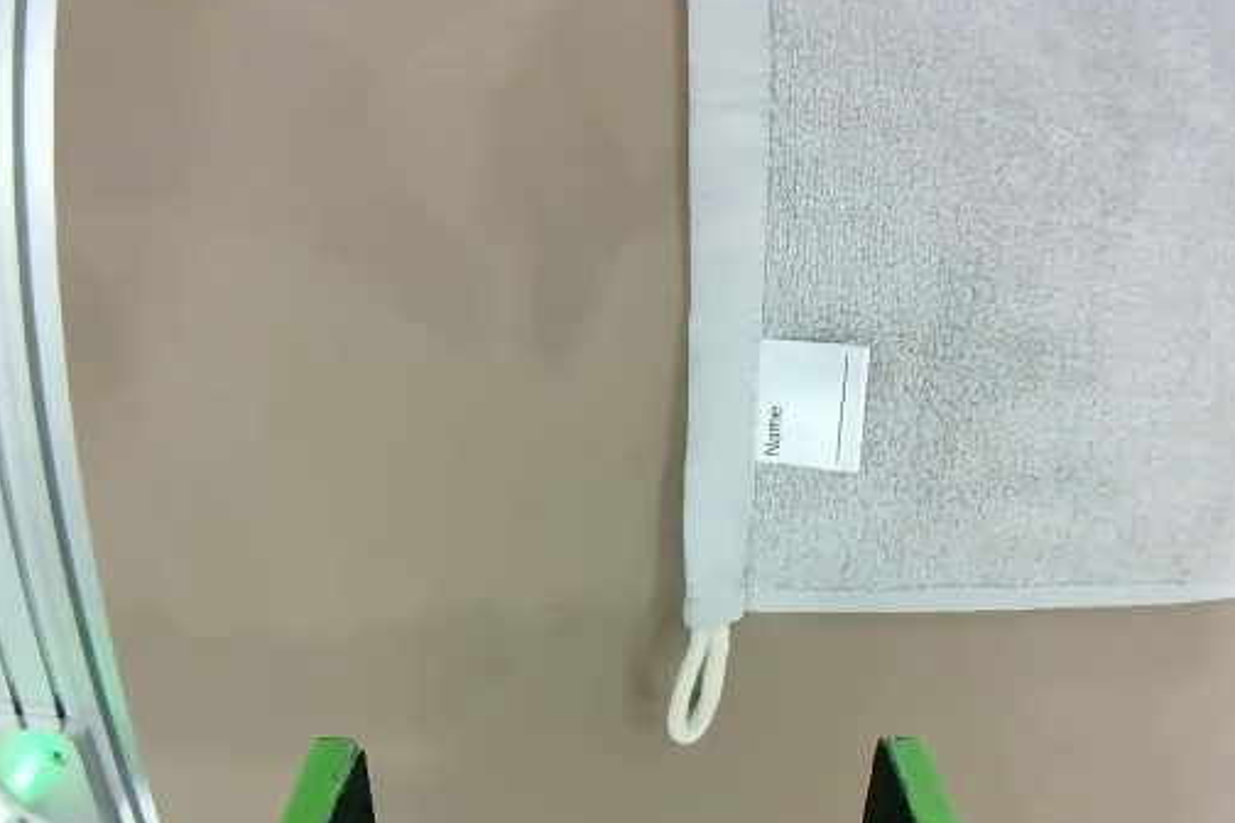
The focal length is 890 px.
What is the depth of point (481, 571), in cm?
23.1
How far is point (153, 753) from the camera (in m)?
0.252
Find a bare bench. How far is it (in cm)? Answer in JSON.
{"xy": [388, 300], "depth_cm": 20.4}
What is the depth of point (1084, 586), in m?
0.235
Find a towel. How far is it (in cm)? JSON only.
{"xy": [1049, 248], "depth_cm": 20.0}
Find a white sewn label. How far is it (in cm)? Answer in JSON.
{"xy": [809, 402], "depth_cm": 21.5}
